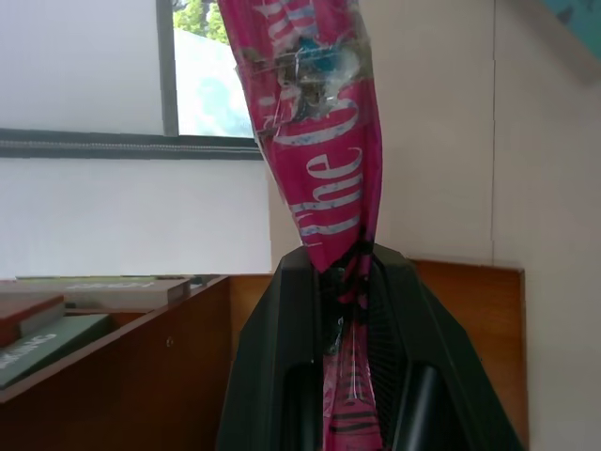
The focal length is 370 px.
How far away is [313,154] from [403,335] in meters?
0.04

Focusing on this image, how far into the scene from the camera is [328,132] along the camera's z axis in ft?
0.22

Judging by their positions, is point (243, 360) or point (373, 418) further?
point (373, 418)

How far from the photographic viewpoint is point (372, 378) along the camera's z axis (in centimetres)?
8.0

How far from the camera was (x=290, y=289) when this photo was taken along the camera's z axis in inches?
2.81

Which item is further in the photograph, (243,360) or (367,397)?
(367,397)

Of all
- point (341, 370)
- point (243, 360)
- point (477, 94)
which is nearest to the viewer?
point (243, 360)

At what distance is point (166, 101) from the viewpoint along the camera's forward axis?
757mm

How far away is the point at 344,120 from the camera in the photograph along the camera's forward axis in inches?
2.68

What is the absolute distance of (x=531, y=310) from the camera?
0.31 metres

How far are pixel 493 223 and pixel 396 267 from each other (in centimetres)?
29.8

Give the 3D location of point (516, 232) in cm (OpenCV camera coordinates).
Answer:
(18.6, 0.5, 31.7)

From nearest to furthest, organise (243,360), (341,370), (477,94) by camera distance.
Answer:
1. (243,360)
2. (341,370)
3. (477,94)

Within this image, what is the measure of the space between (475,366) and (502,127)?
31.5 centimetres

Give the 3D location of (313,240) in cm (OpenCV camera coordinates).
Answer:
(0.3, 0.3, 7.5)

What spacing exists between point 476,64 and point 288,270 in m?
0.34

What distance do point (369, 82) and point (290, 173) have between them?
0.88 inches

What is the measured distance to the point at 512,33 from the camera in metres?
0.30

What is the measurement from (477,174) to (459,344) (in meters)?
0.31

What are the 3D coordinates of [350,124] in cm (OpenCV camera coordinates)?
(0.9, -1.9, 6.8)

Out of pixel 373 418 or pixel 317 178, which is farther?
pixel 373 418

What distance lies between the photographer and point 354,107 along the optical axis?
0.07m

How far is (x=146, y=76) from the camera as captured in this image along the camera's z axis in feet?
2.46
